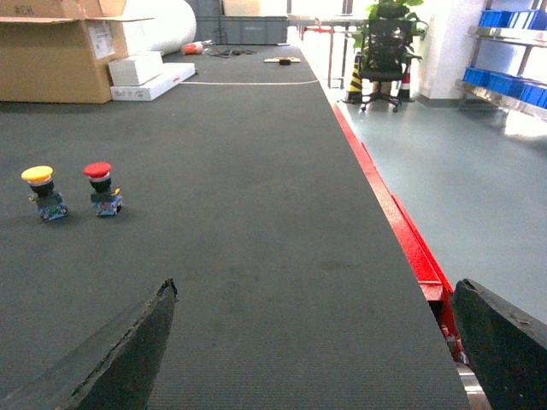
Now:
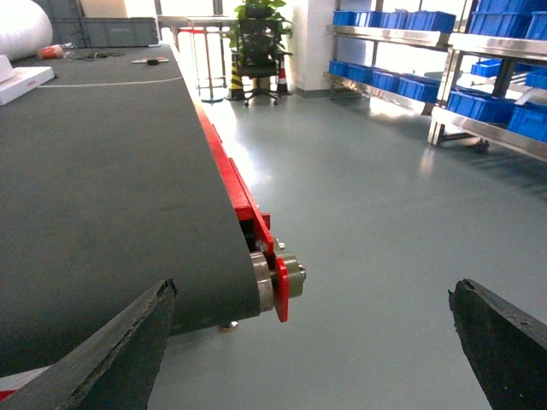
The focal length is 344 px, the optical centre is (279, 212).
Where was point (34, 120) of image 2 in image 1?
[177, 119]
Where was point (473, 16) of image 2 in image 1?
out of view
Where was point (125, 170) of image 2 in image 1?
[269, 195]
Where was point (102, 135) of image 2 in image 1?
[241, 144]
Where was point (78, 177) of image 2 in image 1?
[219, 197]
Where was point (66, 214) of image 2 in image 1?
[209, 251]
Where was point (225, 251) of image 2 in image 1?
[420, 362]
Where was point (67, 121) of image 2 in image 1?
[207, 123]
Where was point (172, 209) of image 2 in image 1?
[333, 267]
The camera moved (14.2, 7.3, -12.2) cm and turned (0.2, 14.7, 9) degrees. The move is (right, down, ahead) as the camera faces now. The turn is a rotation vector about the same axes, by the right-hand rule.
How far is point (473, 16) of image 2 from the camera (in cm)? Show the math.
In image 1: out of view, so can't triangulate
Estimated depth ≈ 249.8 cm
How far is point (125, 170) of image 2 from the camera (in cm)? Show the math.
In image 1: (269, 195)
Lens distortion: small
Corrected for the turn = (269, 195) rotated by (-0.2, -14.7, -9) degrees = (176, 205)
Parallax in x = 176 - 125 = 51 px
Pixels from centre = 176 - 279 = -103 px
Depth = (focal length · move right - pixels from centre · move ahead) / parallax = (344 · 14.2 - (-103) · (-12.2)) / 51 = (4884.8 - 1256.6) / 51 = 3628.2 / 51 = 71.1 cm
